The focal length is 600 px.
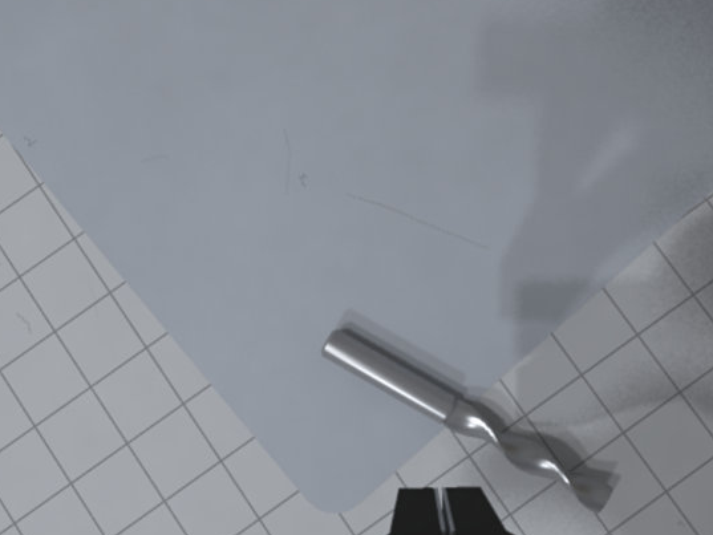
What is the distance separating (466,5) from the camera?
0.684 ft

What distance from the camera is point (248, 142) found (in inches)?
8.46

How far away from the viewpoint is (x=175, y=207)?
21.7cm

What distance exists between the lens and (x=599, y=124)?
0.659 feet

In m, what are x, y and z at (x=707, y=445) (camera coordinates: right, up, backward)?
(0.116, -0.059, -0.192)

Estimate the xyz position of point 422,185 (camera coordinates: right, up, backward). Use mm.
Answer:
(24, 29, -207)

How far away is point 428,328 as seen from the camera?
0.204 m

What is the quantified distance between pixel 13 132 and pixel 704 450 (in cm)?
26.2

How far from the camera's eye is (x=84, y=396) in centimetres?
21.7

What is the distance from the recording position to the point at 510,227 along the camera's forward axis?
20.3cm

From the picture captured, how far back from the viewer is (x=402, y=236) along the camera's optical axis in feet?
0.678

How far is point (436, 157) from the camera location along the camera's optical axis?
0.207 metres

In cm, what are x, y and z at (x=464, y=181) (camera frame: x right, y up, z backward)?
(3.8, 3.0, -20.5)
